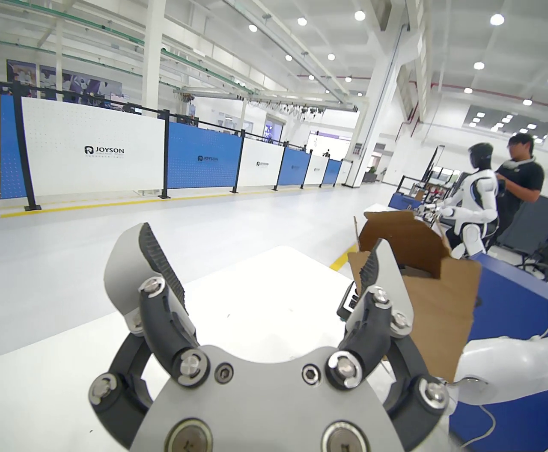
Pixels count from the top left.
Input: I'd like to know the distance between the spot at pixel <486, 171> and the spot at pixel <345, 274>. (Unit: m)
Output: around 1.55 m
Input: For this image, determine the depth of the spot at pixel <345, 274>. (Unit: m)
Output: around 2.12 m
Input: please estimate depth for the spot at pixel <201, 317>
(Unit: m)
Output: around 0.44 m
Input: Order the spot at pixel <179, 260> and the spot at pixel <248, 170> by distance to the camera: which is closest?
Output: the spot at pixel <179, 260>
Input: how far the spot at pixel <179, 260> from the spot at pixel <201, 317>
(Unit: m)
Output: around 1.45 m
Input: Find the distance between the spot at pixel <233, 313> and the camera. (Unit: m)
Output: around 0.47 m
